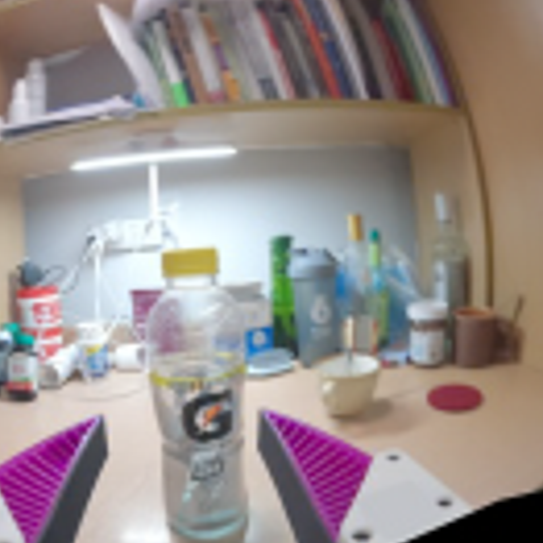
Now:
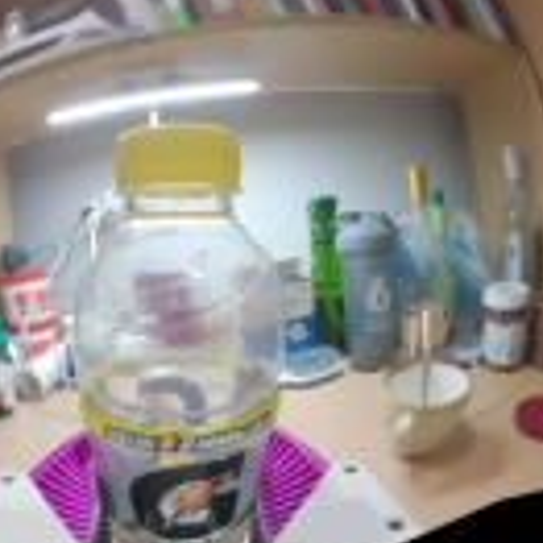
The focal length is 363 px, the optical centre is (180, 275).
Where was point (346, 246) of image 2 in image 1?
[296, 274]
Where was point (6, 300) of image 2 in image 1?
[23, 309]
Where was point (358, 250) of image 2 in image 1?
[305, 277]
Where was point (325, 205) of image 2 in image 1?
[282, 242]
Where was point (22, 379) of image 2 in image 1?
[43, 372]
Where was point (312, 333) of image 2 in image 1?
[271, 339]
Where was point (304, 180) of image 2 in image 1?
[269, 219]
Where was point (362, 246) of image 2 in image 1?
[308, 274]
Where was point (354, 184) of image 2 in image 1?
[311, 223]
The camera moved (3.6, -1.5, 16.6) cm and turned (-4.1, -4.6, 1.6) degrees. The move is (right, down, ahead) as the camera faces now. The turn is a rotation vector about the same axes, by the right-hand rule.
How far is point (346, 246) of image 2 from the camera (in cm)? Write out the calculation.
Match in image 1: (296, 274)
Lens distortion: too large to triangulate
Depth ≈ 45.5 cm
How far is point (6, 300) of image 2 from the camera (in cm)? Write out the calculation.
Match in image 1: (23, 309)
Lens distortion: too large to triangulate
Depth ≈ 62.0 cm
